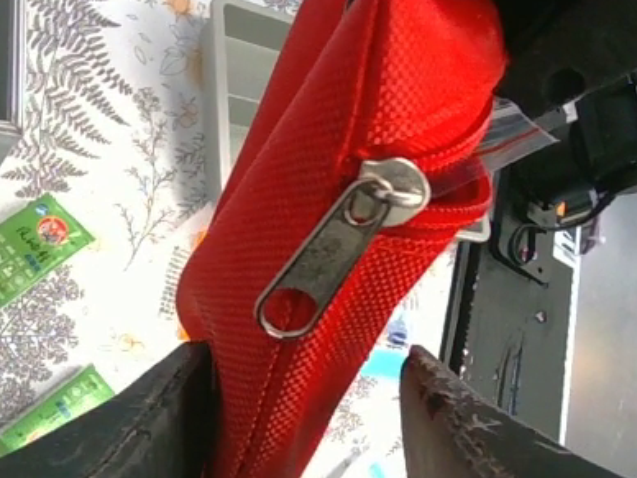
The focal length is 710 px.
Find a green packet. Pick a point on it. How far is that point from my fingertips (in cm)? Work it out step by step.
Where the fingertips would meet: pixel (301, 361), depth ~ 14.9 cm
Green packet: pixel (5, 260), depth ~ 35.3 cm
Forward = object depth - fingertip depth = 35.3 - 14.9 = 20.4 cm
Right of the fingertips ~ -15.1 cm
Down from the fingertips ~ -2.5 cm
Distance = sqrt(forward**2 + right**2 + down**2) = sqrt(20.4**2 + (-15.1)**2 + (-2.5)**2) = 25.5 cm
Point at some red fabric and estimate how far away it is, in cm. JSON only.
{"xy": [388, 71], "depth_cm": 9.8}
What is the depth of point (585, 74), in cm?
13.9
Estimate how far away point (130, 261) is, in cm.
41.2
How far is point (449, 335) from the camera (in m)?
0.561
